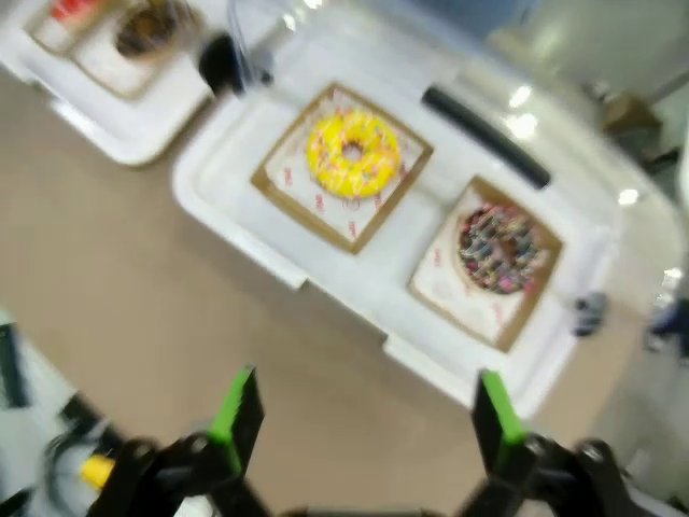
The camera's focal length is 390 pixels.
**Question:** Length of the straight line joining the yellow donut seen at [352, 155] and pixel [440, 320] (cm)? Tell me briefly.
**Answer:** Measured in 3D, the distance from the yellow donut seen at [352, 155] to pixel [440, 320] is 18.8 cm.

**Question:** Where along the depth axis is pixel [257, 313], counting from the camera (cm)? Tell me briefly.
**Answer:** From the viewpoint of this photo, pixel [257, 313] is 38.3 cm away.

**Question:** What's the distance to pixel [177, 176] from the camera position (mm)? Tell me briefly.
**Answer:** Pixel [177, 176] is at a depth of 360 mm.

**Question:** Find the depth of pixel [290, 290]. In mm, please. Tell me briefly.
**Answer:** The camera is separated from pixel [290, 290] by 386 mm.

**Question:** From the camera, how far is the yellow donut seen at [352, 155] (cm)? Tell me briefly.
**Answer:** The yellow donut seen at [352, 155] appears at a camera distance of 37.1 cm.

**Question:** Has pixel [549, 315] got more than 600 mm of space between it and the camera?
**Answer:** No

